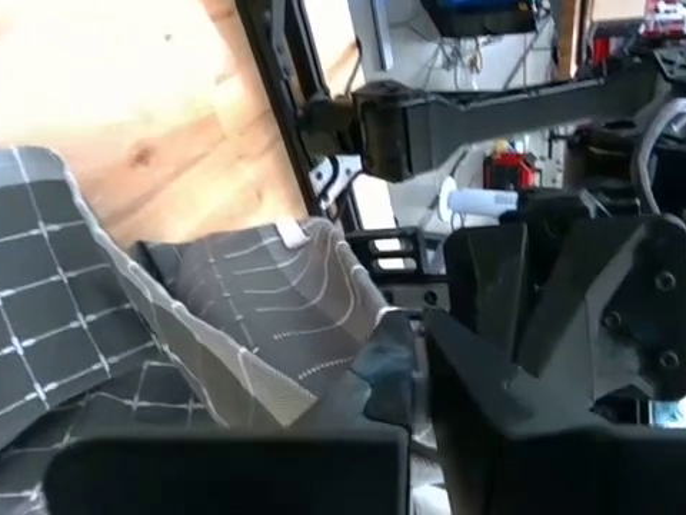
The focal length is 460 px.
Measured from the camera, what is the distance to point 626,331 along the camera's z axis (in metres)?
0.133

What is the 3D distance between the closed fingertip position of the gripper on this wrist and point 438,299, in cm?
8.8

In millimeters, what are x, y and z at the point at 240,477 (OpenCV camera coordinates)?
(-7, 16, 34)

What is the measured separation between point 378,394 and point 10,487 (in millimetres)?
299

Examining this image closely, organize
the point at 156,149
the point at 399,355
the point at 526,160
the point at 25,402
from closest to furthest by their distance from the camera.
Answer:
the point at 399,355 → the point at 25,402 → the point at 156,149 → the point at 526,160

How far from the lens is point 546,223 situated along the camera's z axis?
0.491 feet

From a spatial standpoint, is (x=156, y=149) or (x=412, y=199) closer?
(x=156, y=149)

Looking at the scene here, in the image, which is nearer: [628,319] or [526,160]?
[628,319]

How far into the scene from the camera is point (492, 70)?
3.387 meters

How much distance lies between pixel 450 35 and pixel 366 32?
0.912m

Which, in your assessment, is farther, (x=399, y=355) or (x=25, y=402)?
(x=25, y=402)

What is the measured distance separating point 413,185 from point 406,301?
2.448 meters

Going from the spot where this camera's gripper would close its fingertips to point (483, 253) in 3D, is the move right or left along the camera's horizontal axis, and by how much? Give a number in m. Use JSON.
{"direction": "right", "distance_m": 0.032}

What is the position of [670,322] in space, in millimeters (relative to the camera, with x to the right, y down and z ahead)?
(96, 19, 130)

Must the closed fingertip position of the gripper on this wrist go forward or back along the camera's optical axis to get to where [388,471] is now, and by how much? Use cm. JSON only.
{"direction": "back", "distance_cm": 7.5}

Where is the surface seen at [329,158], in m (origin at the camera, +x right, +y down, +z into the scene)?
(-0.014, -0.111, 0.520)

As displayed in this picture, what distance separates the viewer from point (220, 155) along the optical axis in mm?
419

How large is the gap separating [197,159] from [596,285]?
13.77 inches

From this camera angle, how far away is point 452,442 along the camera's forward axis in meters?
0.074

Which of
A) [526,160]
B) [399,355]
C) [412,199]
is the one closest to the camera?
[399,355]

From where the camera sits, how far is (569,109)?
1.397 ft

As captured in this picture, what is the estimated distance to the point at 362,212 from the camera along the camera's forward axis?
2.073 feet

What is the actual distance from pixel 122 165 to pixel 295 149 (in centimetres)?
19.9

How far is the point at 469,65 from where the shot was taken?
9.861 ft

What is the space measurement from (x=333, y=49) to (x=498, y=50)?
3.433 m

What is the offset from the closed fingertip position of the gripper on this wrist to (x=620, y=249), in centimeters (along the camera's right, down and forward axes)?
(6.0, -2.0, 1.4)

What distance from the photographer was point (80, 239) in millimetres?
308
